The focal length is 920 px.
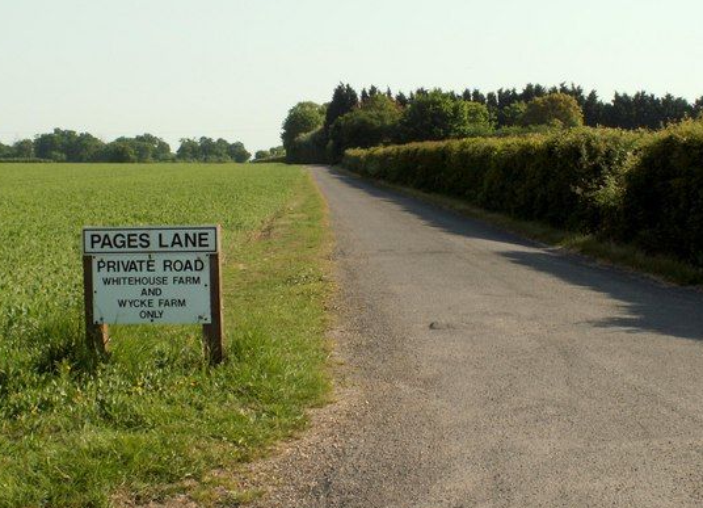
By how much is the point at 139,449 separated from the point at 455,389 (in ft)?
9.03

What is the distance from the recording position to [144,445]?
5.65 metres

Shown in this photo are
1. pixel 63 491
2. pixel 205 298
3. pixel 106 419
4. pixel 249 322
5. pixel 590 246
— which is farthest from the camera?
pixel 590 246

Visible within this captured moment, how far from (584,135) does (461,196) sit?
14487 mm

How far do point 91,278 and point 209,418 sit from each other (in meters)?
1.97

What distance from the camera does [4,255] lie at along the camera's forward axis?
1763 centimetres

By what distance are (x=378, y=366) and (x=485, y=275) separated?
22.1ft

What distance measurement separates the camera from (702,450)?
5.66m

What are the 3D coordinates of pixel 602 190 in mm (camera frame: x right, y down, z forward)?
(5410, -1356, 19886)

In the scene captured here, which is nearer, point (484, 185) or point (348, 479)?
point (348, 479)

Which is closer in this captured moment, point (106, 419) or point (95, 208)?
point (106, 419)

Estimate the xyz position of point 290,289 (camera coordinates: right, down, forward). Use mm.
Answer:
(-879, 510, 13228)

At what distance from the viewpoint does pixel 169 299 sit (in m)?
7.56

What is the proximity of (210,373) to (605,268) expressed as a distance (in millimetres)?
10705

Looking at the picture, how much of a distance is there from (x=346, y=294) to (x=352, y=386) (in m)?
5.21

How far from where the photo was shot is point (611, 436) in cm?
598

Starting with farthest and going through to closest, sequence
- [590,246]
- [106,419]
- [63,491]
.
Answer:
[590,246] > [106,419] > [63,491]

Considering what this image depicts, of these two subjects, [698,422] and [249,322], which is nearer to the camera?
[698,422]

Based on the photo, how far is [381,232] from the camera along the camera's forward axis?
76.6 ft

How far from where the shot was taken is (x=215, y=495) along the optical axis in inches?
201

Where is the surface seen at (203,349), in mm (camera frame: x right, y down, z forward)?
(-1224, 794, 7599)

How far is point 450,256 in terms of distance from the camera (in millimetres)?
17482

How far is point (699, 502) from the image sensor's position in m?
4.82
